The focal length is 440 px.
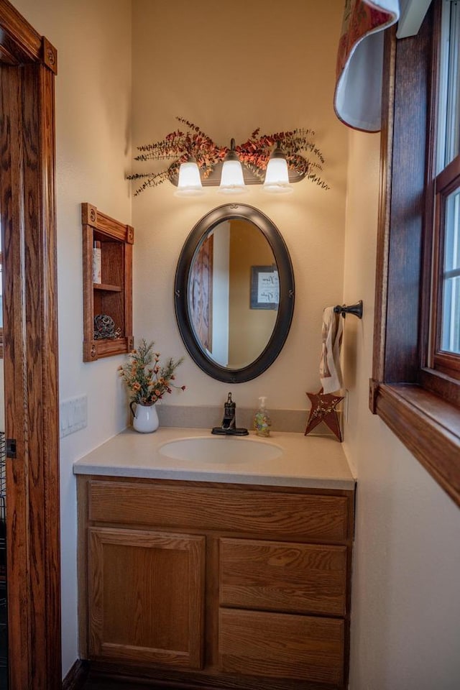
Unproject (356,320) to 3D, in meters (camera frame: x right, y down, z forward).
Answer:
(0.45, -0.09, 1.56)

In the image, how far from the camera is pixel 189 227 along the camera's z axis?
2086mm

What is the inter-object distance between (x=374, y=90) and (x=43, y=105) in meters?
0.96

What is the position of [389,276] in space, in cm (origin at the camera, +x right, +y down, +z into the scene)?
(37, -16, 103)

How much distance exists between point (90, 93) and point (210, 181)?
0.61 m

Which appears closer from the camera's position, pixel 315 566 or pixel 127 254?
pixel 315 566

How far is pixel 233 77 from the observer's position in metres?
2.02

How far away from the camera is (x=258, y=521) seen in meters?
1.52

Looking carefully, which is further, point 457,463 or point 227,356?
point 227,356

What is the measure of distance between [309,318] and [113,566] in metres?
1.30

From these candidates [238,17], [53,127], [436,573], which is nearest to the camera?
[436,573]

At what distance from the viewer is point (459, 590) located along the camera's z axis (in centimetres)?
57

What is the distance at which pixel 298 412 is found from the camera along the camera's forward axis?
2051 mm

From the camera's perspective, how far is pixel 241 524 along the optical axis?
1.53 m

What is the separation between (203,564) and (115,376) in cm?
86

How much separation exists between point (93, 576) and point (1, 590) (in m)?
0.82

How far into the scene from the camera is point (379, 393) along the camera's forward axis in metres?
1.05

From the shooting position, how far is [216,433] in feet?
6.62

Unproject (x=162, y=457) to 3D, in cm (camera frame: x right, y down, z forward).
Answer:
(-26, 43, 168)

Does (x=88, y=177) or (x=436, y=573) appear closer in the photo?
(x=436, y=573)

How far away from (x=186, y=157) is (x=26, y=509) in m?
1.54

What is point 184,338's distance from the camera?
6.89 feet

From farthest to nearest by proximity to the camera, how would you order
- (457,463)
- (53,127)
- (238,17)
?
(238,17) → (53,127) → (457,463)
